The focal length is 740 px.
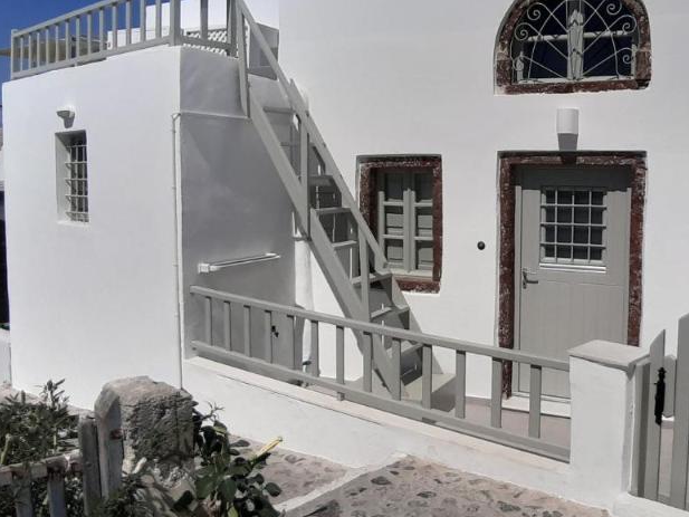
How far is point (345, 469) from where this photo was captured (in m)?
5.74

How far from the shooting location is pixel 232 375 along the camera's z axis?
6.81 m

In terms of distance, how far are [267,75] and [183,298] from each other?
8.65 feet

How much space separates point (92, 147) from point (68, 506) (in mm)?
5150

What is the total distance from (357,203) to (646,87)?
3.10 metres

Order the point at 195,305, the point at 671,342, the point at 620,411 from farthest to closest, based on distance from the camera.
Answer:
the point at 195,305, the point at 671,342, the point at 620,411

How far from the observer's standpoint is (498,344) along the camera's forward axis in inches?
277

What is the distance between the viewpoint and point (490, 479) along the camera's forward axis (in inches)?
186

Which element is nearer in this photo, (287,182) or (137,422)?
(137,422)

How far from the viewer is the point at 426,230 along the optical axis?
759cm

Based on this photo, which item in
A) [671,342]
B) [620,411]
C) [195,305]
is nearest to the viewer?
[620,411]

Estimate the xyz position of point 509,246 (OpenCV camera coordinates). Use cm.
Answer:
(158, -12, 694)

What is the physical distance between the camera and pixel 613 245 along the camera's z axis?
255 inches

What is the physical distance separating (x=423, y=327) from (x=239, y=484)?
3946 mm

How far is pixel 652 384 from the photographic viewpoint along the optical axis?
13.1 ft

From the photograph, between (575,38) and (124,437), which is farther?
(575,38)

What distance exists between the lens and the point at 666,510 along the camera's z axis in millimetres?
3897

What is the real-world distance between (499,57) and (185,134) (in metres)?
2.99

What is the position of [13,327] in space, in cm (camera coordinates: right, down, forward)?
(-397, 83, 996)

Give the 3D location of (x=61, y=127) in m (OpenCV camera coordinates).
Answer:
(-3.03, -1.45, 8.74)

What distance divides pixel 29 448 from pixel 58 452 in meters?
0.18

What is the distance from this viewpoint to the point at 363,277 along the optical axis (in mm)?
7015

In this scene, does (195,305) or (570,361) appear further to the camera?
(195,305)
